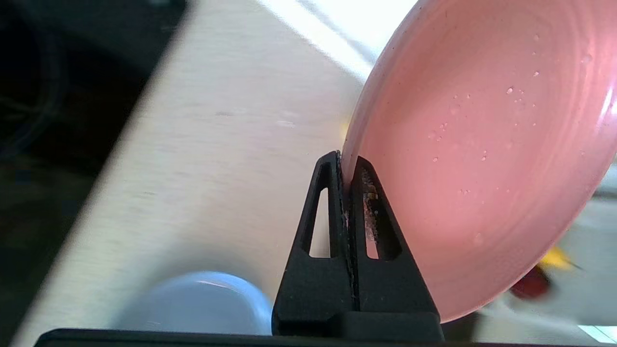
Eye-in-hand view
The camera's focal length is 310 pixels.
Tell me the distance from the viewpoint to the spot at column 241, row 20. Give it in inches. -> 15in
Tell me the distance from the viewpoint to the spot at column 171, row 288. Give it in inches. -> 14in
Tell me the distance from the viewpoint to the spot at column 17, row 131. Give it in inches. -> 11in
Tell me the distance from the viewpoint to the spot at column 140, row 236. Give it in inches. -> 13in
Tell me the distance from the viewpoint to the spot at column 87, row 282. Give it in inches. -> 12in
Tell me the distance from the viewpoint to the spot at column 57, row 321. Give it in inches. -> 12in
